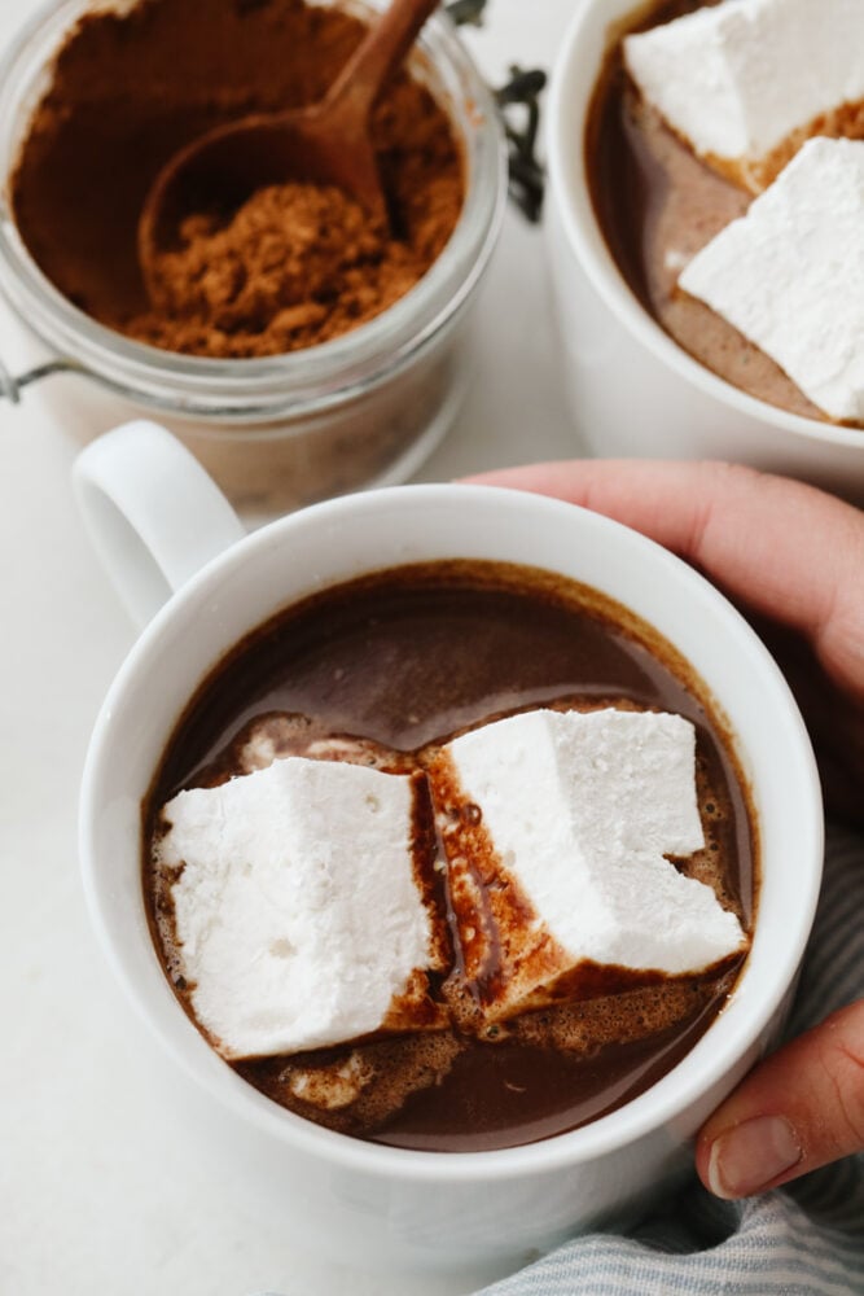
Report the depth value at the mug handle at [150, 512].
29.4cm
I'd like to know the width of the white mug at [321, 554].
9.2cm
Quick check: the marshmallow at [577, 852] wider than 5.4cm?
No
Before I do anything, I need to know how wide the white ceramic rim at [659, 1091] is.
8.5cm
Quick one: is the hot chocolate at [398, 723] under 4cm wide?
No
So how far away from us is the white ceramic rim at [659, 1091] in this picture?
27.4cm
